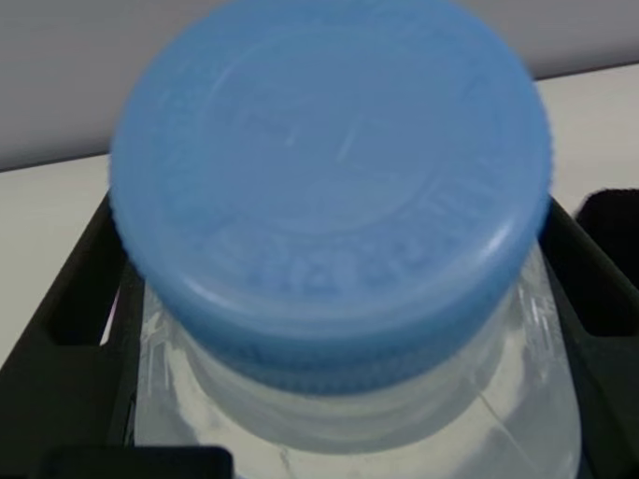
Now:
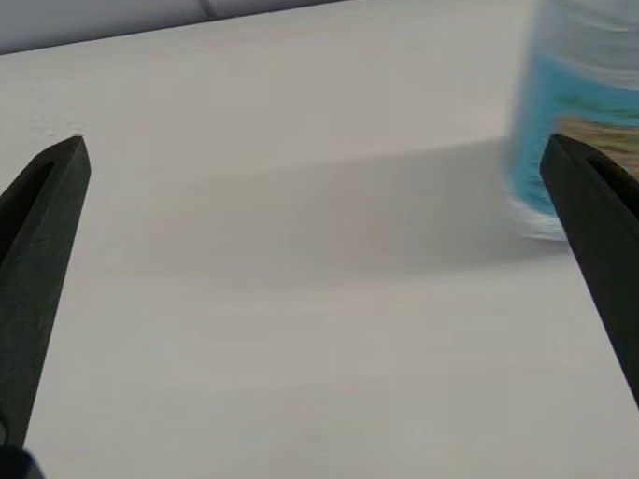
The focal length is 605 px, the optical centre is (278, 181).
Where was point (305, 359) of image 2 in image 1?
out of view
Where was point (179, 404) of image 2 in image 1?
out of view
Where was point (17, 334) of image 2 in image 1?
on the gripper
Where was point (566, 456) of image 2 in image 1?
out of view
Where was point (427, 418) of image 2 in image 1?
out of view
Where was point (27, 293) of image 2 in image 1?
on the gripper
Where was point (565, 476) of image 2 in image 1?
out of view
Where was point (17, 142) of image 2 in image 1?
out of view
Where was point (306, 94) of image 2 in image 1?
out of view
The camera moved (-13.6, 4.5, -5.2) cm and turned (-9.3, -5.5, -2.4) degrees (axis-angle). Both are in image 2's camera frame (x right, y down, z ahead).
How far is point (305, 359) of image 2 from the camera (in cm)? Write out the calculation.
Same point in image 1: out of view, so can't triangulate
Depth ≈ 25.5 cm
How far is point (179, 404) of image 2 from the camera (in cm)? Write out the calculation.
Same point in image 1: out of view, so can't triangulate
Depth ≈ 25.6 cm
